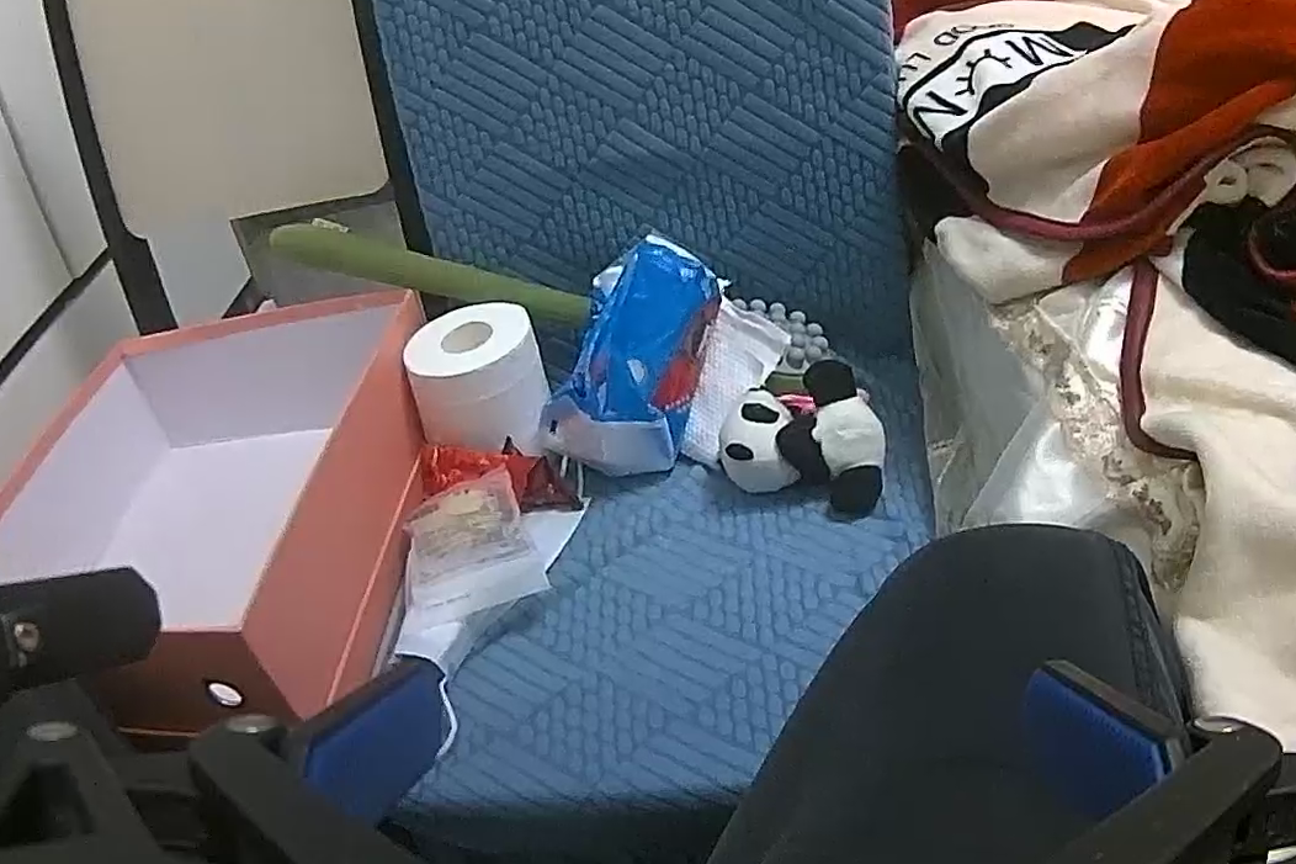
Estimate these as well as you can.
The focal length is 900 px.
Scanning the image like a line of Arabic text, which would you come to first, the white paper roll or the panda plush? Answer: the panda plush
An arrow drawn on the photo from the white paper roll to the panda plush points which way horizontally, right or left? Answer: right
